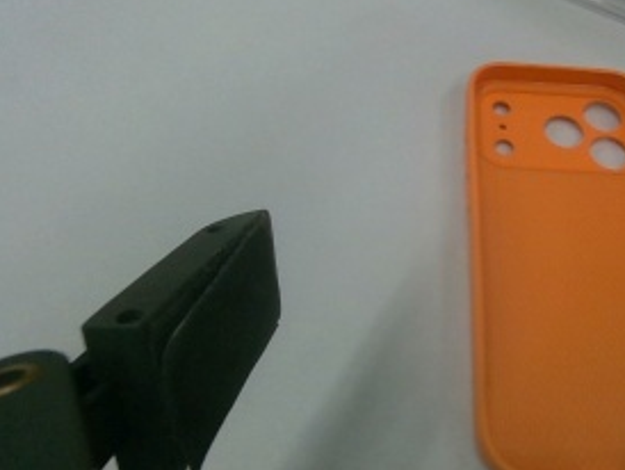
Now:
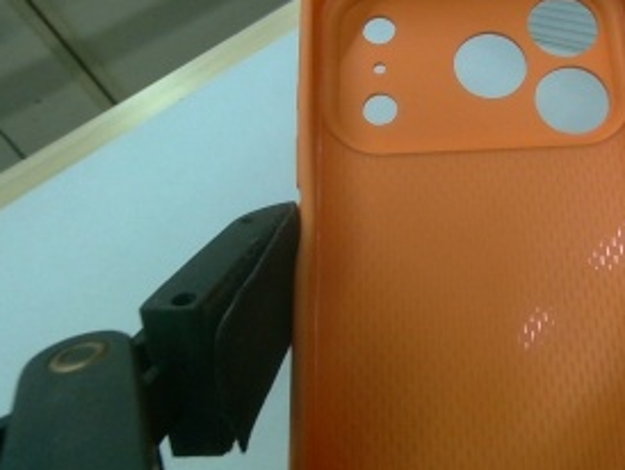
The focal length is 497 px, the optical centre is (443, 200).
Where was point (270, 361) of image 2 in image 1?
on the gripper
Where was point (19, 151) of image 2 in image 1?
out of view
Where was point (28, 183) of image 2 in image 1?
out of view
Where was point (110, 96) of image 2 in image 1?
out of view
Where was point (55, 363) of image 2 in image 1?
on the gripper
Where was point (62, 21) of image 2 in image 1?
out of view
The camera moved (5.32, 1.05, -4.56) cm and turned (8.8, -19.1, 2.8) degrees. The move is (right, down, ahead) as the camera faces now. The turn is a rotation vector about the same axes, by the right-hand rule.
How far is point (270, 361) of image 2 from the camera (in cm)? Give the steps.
Match in image 1: it moves with the camera, so can't triangulate
Estimated depth ≈ 7.7 cm
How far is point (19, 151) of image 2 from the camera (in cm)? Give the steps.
Match in image 1: out of view, so can't triangulate
Estimated depth ≈ 117.8 cm
